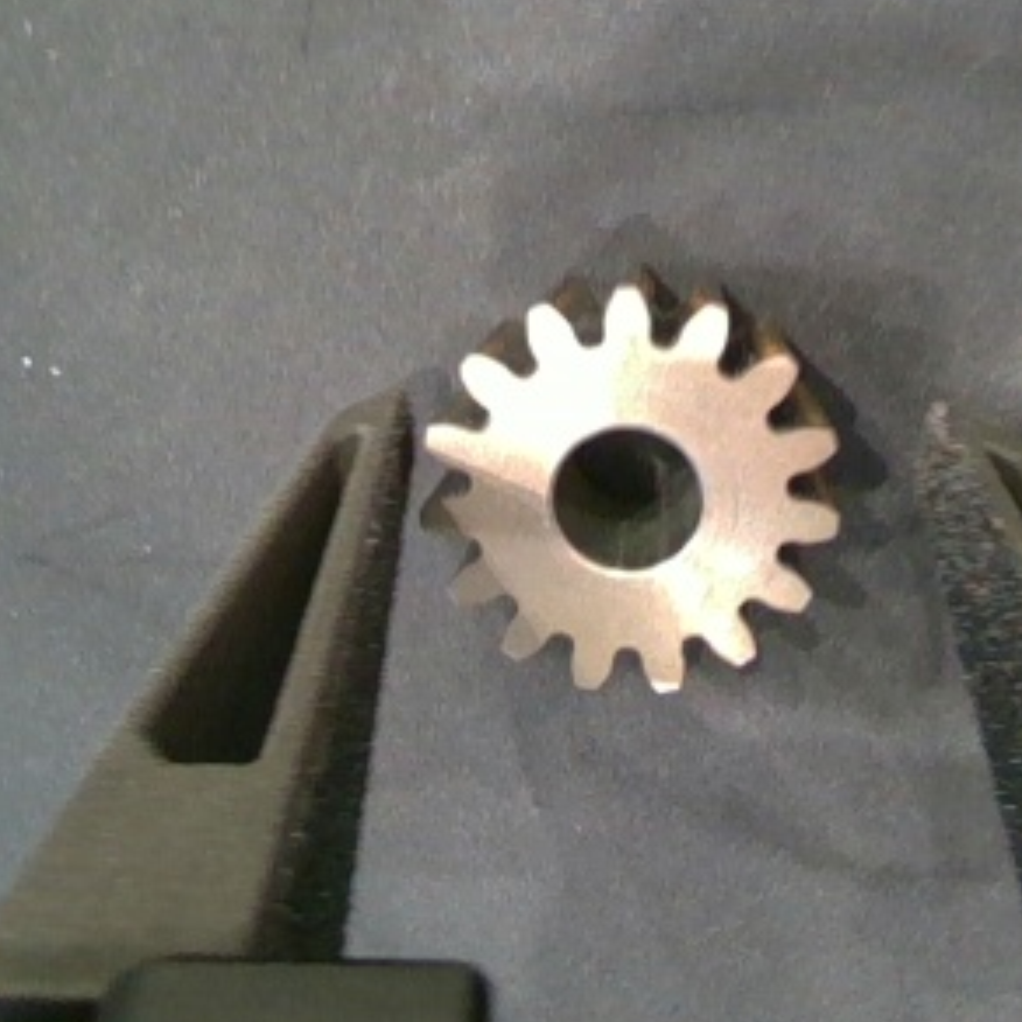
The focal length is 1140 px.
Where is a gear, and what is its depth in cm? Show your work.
Pixel: (635, 505)
Endpoints: (605, 306), (676, 688)
Size in the image = sqrt((676 - 605)**2 + (688 - 306)**2) = 389 px
True size ~ 4.1 cm
Distance = focal length * true size / size in the image = 1140 * 4.1 / 389 = 12.0 cm
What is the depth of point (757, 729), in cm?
14.7
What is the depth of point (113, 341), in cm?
13.8
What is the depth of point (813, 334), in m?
0.131
